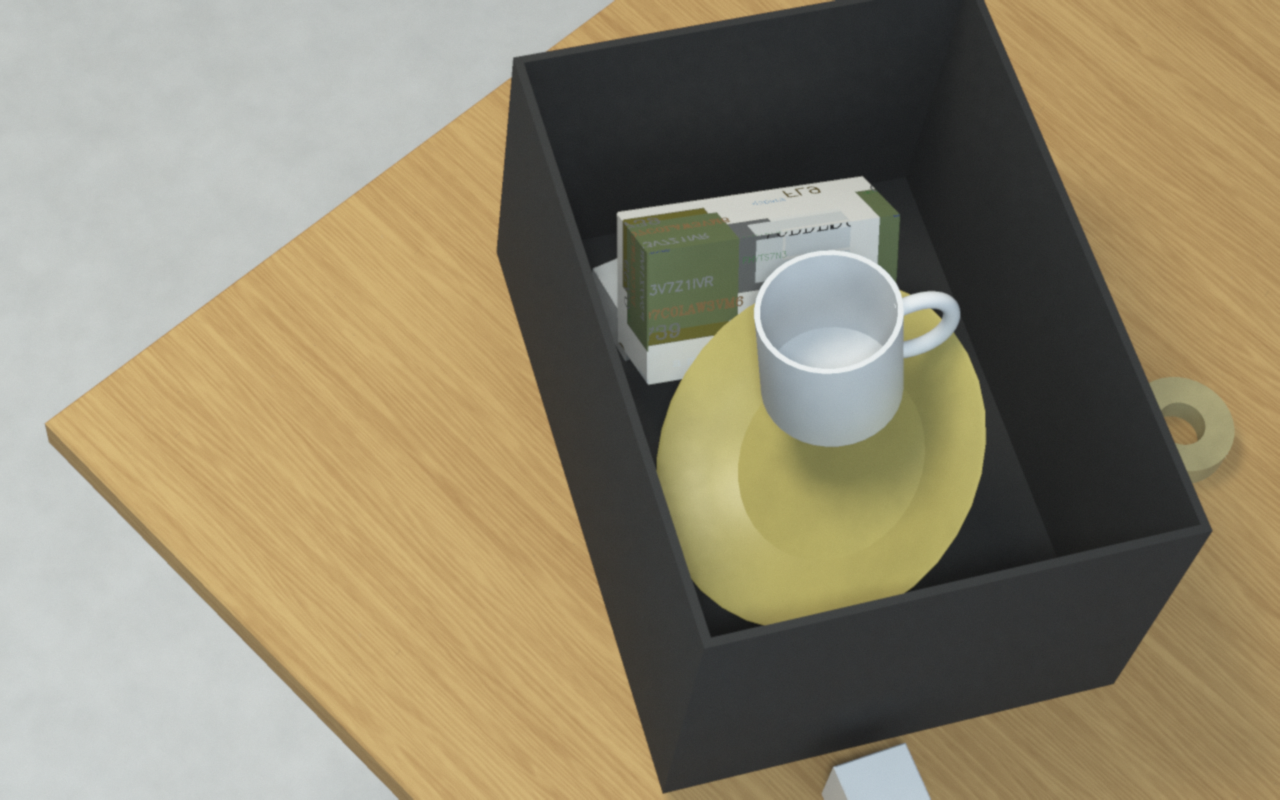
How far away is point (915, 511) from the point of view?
5.107 feet

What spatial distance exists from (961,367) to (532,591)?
0.309 m

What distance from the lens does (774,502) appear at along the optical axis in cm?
160.9

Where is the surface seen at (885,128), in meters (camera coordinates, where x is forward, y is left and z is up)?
(1.756, -0.166, 0.183)

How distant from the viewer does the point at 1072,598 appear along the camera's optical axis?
1.488m

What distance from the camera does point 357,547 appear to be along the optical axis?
1645mm

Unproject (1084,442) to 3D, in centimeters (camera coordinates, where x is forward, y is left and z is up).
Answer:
(160.0, -27.4, -2.6)

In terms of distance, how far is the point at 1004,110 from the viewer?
5.306 feet

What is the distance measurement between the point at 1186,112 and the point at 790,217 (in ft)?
1.287

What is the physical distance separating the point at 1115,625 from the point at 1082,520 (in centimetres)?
9.9

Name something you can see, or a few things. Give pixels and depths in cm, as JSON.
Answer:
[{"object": "box", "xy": [730, 260], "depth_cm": 161.9}]

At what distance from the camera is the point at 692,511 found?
5.323ft

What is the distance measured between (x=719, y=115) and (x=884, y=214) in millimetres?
129

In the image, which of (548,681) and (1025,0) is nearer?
(548,681)

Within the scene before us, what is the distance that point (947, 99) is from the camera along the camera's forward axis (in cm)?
171.0

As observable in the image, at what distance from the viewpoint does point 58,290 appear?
2691 millimetres

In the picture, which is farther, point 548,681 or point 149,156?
point 149,156

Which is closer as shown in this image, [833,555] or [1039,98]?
[833,555]
